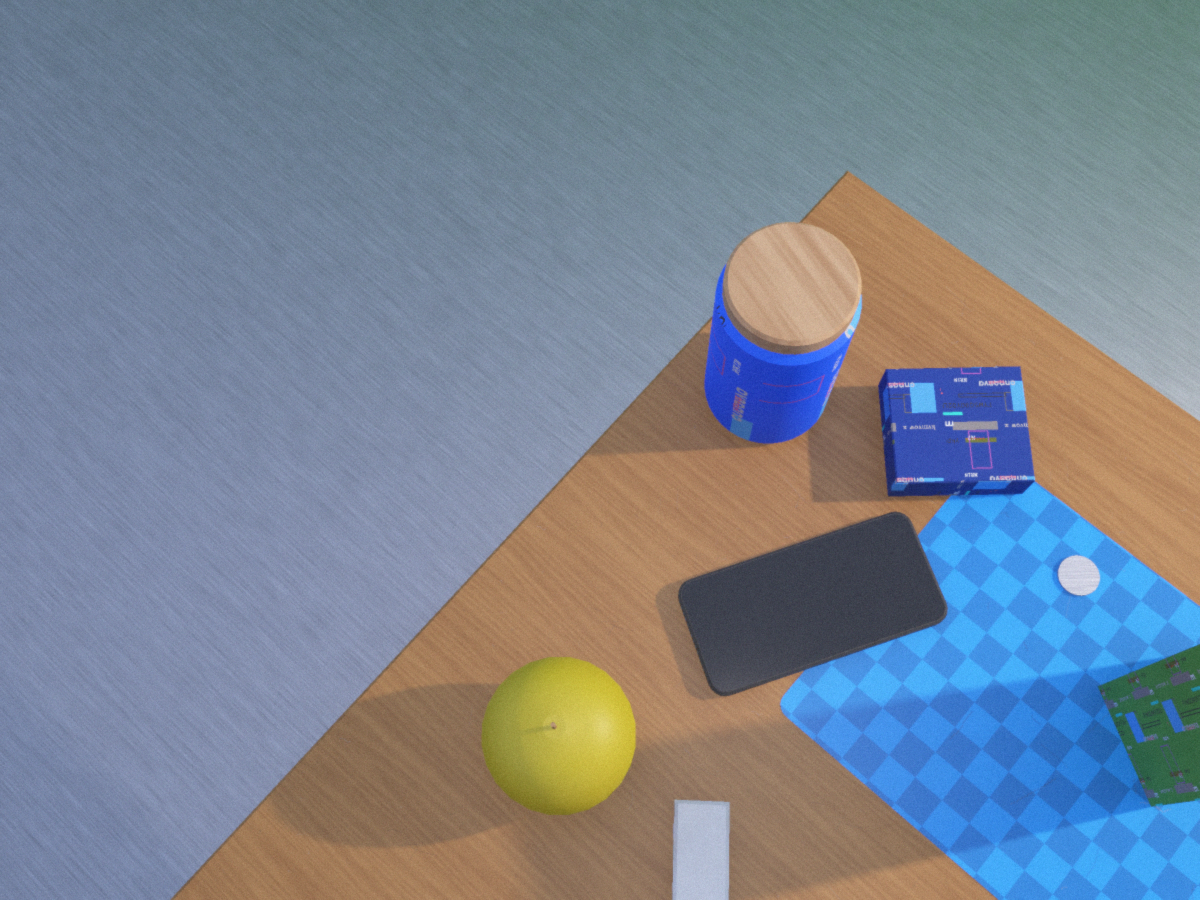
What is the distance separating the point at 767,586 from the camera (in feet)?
2.361

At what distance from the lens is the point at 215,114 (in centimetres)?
189.3

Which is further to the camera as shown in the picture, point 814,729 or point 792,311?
point 814,729

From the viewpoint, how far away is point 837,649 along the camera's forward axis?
2.318 ft

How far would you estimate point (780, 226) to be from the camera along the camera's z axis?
639 millimetres

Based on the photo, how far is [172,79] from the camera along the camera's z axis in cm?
191.6

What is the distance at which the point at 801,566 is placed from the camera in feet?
2.372

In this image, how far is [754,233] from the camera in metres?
0.639

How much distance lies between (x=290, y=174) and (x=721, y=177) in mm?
641

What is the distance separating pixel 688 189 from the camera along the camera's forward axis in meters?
1.825

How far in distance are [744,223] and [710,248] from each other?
6.4 cm

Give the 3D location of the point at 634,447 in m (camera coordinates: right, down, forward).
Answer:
(0.021, -0.002, 0.759)

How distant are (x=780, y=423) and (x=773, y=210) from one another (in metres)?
1.151

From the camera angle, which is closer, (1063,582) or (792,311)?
(792,311)

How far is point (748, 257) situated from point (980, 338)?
0.216 m

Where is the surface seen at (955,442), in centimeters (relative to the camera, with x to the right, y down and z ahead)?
(20.7, -0.4, 72.4)

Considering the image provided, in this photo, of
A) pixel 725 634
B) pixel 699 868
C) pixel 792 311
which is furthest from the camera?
pixel 725 634
